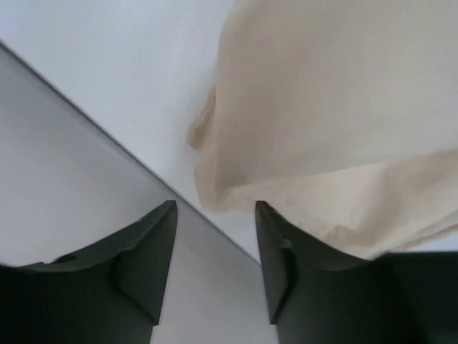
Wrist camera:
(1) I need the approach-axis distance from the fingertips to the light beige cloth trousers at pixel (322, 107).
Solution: approximately 3 inches
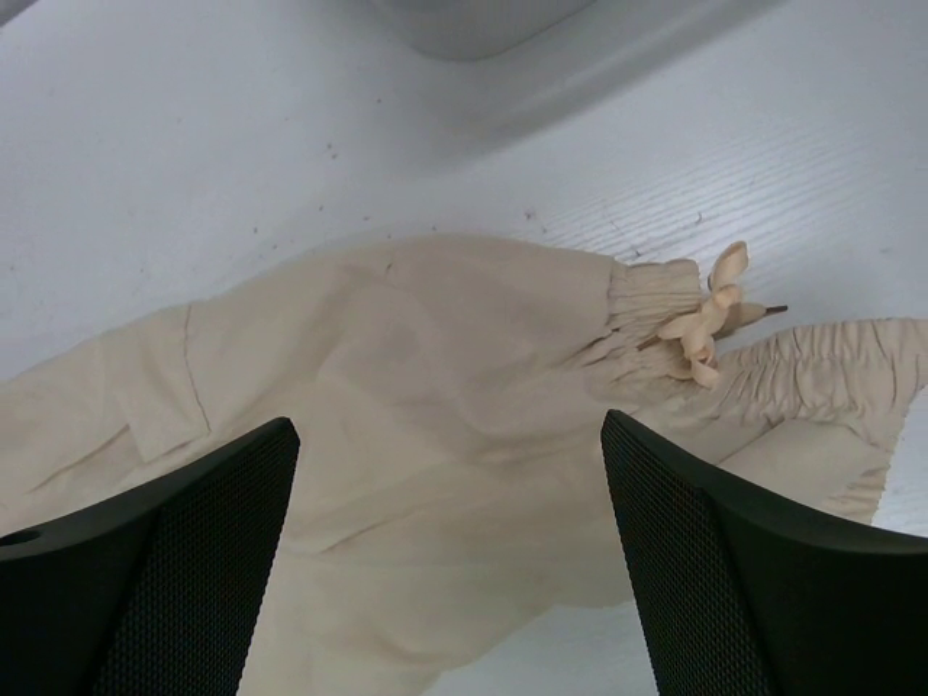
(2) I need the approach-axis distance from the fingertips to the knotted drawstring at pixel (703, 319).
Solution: approximately 4 inches
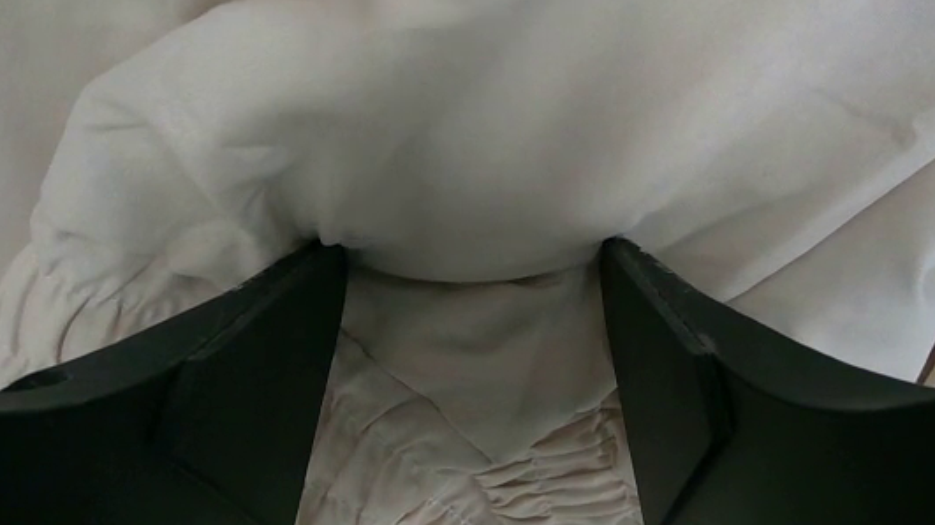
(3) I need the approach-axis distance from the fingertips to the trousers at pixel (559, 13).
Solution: approximately 1 inch
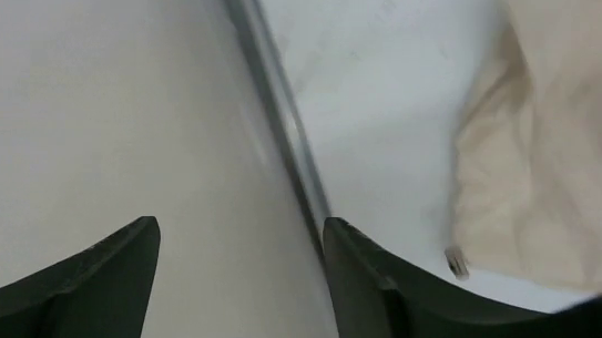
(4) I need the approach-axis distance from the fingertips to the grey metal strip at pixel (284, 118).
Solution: approximately 8 inches
